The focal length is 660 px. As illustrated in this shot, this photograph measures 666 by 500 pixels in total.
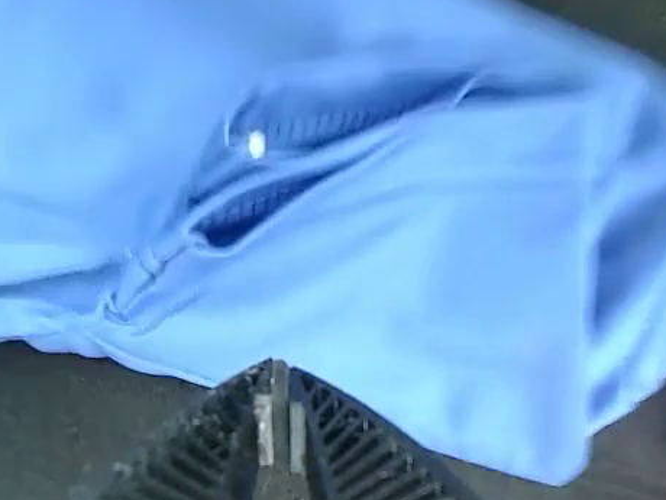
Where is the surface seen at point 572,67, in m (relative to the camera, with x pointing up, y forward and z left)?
(0.048, 0.178, -0.063)

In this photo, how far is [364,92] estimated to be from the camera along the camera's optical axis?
0.180m

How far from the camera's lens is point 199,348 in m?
0.191

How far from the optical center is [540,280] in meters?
0.189

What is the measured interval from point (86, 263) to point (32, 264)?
0.015m

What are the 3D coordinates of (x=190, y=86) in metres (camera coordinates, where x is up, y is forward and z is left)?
(0.045, 0.180, 0.039)

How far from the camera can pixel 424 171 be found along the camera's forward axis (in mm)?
182

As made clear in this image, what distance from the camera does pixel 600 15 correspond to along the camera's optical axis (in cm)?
17.7

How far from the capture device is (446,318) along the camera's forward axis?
0.191 meters

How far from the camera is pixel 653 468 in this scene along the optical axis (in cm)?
21.0

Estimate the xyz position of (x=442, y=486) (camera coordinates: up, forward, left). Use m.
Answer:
(-0.034, 0.094, -0.016)

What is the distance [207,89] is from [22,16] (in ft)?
0.171

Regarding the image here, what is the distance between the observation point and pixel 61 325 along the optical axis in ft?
0.620

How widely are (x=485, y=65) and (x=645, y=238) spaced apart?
6.6 cm

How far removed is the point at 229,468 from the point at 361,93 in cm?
11.4

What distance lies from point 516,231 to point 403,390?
5.5 cm

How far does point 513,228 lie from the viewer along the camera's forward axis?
0.187m
